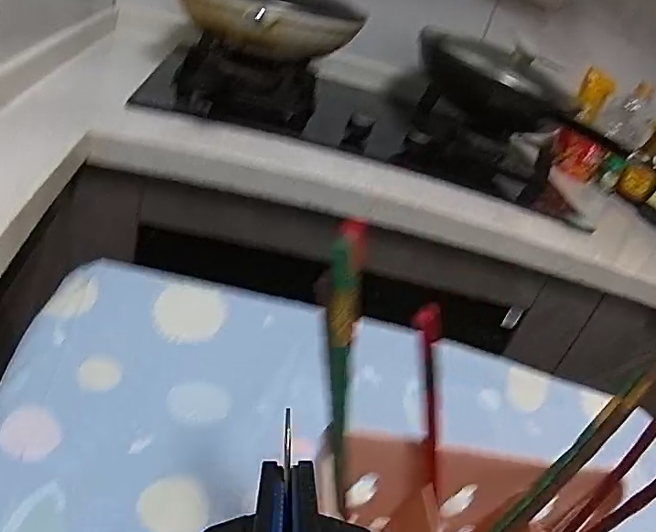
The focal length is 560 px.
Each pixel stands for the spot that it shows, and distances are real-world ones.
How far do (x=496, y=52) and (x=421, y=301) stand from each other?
0.487m

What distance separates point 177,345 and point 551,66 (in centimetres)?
112.5

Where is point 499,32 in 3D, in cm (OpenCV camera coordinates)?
(38.8, -53.3, 115.7)

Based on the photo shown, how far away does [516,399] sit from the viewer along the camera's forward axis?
21.00 inches

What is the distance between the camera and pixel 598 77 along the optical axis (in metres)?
1.179

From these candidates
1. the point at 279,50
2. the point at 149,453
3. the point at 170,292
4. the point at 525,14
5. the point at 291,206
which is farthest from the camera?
the point at 525,14

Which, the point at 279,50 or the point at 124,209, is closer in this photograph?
the point at 124,209

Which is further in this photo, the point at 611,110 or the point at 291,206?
the point at 611,110

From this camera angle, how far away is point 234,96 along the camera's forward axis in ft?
2.767

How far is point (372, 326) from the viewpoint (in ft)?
1.717

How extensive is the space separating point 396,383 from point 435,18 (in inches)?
36.60

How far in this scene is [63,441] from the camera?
0.341 metres

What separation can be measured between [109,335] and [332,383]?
0.934 ft

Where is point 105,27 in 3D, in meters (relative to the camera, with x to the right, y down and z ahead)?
(-0.434, -0.493, 1.002)

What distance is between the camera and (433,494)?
0.860ft

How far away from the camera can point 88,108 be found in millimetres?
681

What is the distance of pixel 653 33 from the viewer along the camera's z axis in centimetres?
115.2

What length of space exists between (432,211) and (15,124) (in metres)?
0.535

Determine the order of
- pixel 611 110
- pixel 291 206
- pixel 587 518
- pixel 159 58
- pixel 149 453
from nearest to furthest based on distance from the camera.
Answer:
pixel 587 518 → pixel 149 453 → pixel 291 206 → pixel 159 58 → pixel 611 110

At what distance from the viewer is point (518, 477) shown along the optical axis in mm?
275

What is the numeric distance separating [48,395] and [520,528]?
0.330 m

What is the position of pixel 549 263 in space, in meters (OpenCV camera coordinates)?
(0.324, -0.009, 0.781)

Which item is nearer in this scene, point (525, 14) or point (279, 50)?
point (279, 50)
